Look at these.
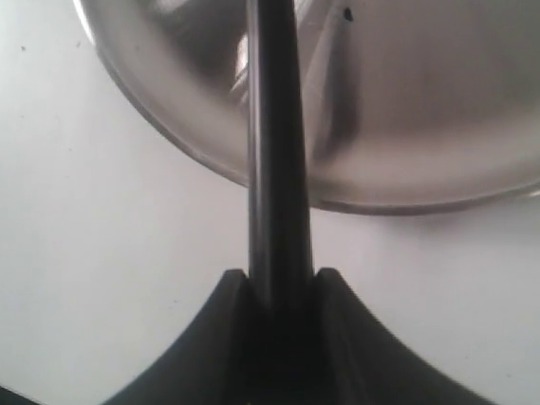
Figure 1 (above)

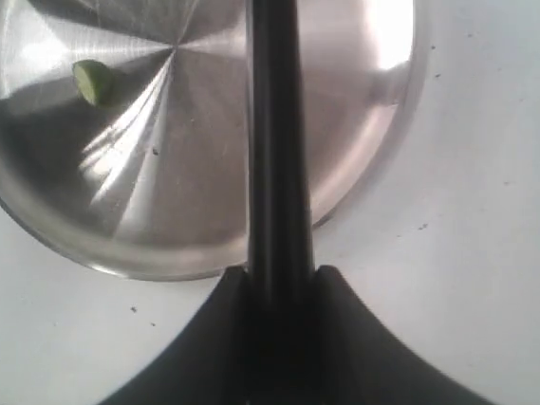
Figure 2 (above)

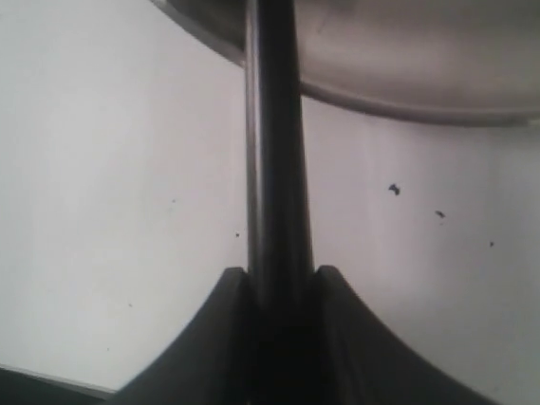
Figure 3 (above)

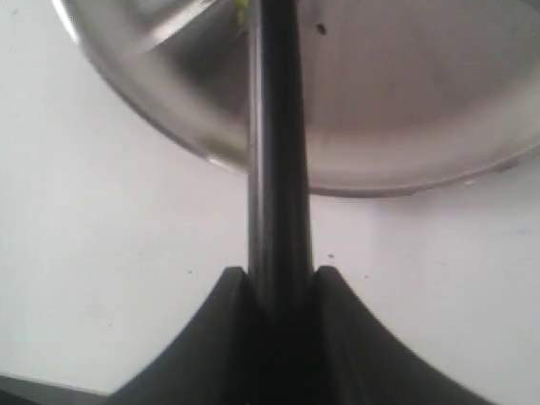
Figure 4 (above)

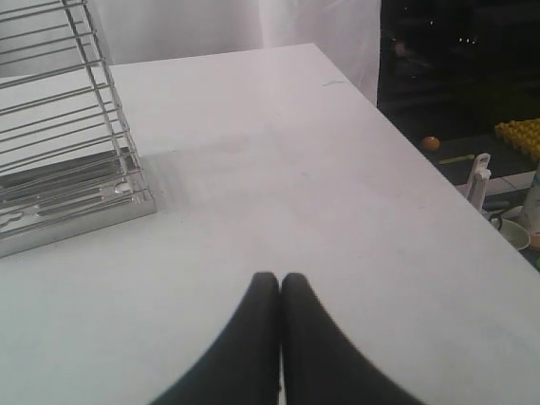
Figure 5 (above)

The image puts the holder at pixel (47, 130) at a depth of 54 centimeters.
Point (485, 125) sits 197 centimeters from the camera.
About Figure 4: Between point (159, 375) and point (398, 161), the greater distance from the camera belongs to point (398, 161).
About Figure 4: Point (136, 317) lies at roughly 20 centimeters from the camera.
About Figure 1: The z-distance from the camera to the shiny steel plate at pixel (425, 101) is 16 centimeters.
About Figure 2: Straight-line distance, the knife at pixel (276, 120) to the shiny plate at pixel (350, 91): 16 centimeters.
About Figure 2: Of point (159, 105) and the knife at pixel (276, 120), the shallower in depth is the knife at pixel (276, 120).
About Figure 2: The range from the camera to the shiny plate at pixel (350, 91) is 26 centimeters.
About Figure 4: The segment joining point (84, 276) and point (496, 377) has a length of 17 centimeters.
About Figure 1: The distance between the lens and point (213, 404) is 7 centimeters.
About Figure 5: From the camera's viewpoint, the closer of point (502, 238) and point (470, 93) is point (502, 238).
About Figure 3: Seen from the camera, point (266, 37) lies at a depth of 11 centimeters.
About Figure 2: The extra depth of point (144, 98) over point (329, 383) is 17 centimeters.
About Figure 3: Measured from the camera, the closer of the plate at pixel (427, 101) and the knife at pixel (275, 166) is the knife.
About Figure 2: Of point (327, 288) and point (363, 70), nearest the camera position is point (327, 288).
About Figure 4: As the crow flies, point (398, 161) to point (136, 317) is 13 centimeters.
